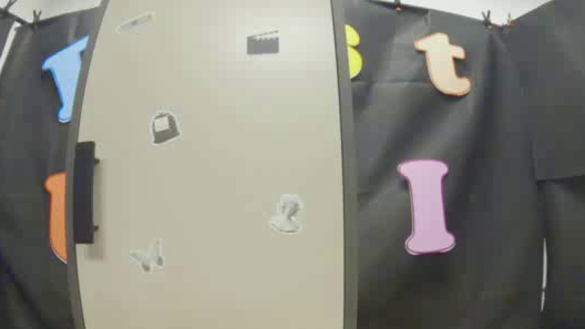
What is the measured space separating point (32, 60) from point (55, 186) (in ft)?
1.716

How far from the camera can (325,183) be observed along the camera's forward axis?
485 millimetres

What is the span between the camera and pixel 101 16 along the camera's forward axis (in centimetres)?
51.4

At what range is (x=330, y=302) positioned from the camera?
444 millimetres

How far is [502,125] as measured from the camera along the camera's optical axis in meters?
1.166

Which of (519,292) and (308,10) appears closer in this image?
(308,10)

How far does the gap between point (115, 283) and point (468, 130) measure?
1.169 meters

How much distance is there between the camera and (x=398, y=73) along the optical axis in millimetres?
1169

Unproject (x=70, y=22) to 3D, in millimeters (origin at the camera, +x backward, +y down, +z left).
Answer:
(-980, -612, 757)

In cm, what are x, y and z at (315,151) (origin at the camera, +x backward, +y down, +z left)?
(-49.4, -2.2, -3.1)

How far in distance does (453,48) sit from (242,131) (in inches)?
43.37

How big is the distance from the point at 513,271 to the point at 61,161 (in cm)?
160.6

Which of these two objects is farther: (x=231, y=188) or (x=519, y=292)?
(x=519, y=292)

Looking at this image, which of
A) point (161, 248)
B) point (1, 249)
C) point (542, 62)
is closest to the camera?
point (161, 248)

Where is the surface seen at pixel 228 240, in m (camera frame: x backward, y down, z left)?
(-0.459, 0.114, 0.086)

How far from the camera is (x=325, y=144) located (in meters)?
0.497

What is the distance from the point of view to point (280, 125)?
497 millimetres

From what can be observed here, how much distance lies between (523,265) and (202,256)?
122.2cm

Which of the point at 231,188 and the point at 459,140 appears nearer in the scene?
the point at 231,188

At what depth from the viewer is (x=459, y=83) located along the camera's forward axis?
118.5 cm

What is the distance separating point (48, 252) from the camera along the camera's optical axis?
2.805 ft

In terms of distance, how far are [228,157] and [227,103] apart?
3.57 inches

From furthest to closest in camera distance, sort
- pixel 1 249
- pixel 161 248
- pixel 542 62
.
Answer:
pixel 542 62
pixel 1 249
pixel 161 248
